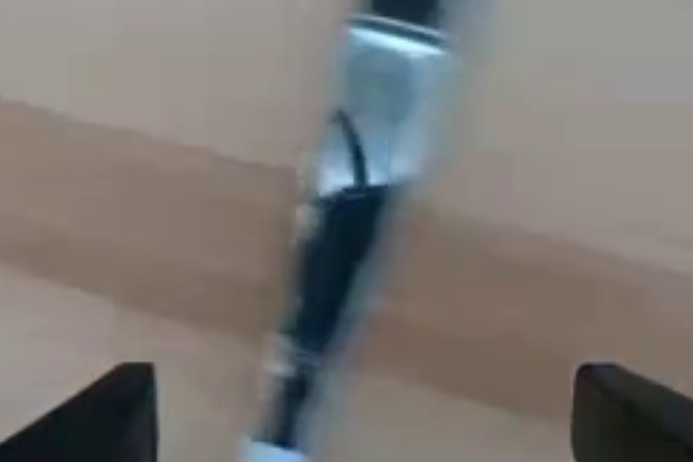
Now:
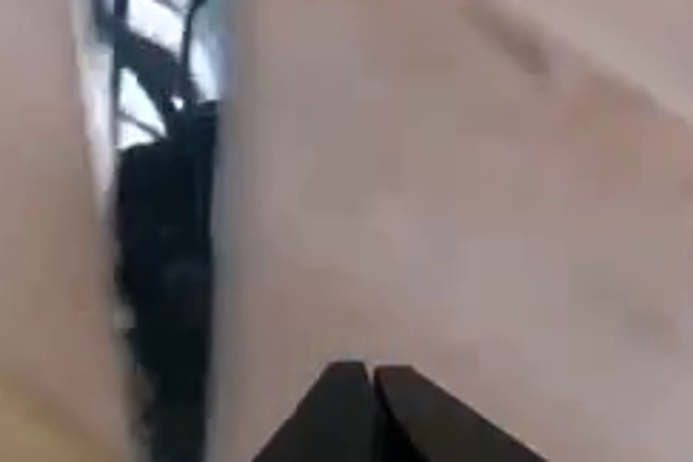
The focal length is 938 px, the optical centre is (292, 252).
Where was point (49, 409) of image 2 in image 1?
out of view
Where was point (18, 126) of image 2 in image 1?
out of view
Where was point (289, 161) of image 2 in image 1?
out of view
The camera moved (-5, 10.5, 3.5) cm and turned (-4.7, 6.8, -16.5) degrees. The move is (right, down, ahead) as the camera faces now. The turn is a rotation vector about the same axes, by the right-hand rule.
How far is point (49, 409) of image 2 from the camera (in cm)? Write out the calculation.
In image 1: out of view, so can't triangulate
Depth by eye: about 13.6 cm
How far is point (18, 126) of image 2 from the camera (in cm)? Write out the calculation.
In image 1: out of view, so can't triangulate
Depth by eye: about 13.4 cm
